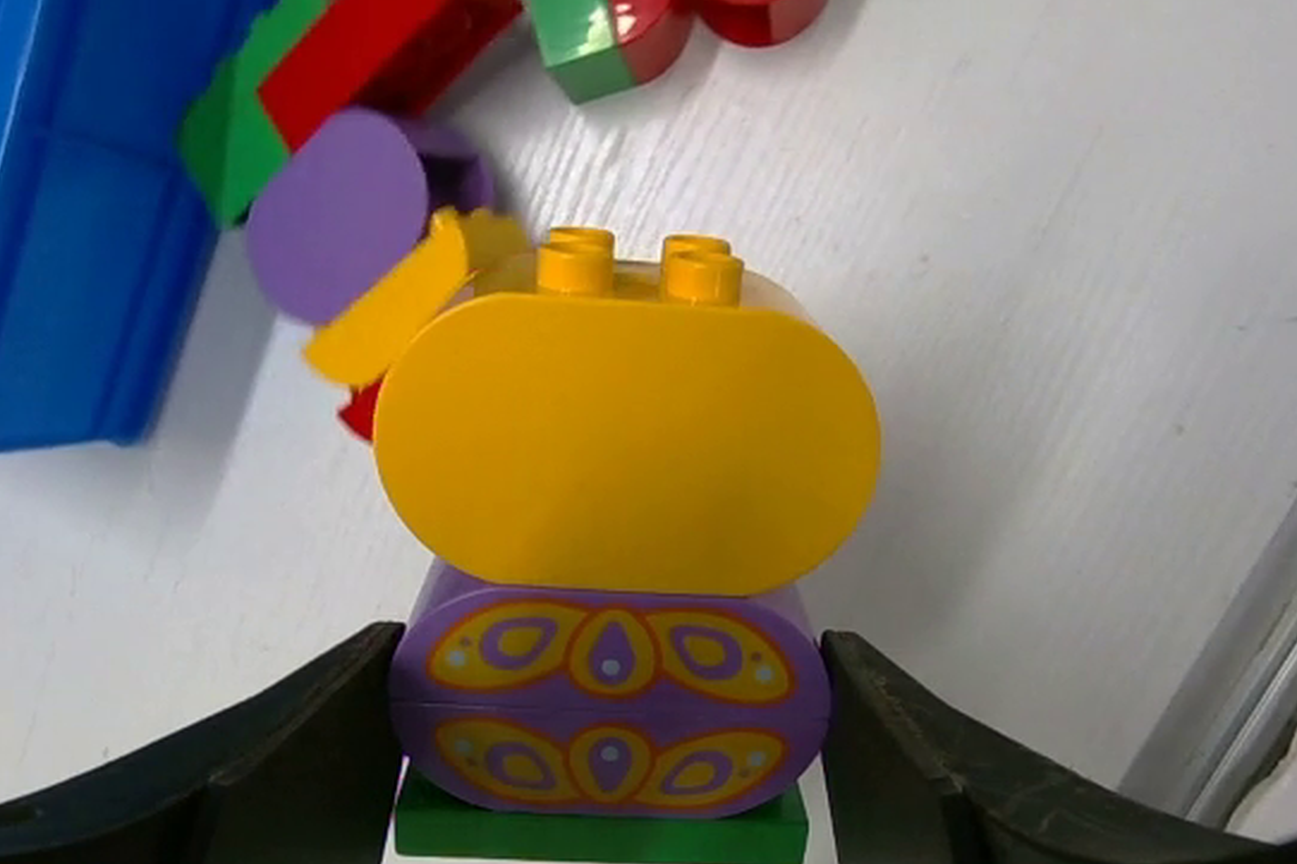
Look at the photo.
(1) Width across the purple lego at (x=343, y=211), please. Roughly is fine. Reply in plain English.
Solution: To grasp the purple lego at (x=343, y=211), the gripper must open about 4 centimeters.
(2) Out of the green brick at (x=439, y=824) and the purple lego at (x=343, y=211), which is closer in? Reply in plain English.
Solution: Comparing how far the green brick at (x=439, y=824) and the purple lego at (x=343, y=211) are from the camera, the nearer is the green brick.
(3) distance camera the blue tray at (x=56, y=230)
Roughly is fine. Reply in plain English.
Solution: Measured from the camera, the blue tray at (x=56, y=230) is 23 centimeters away.
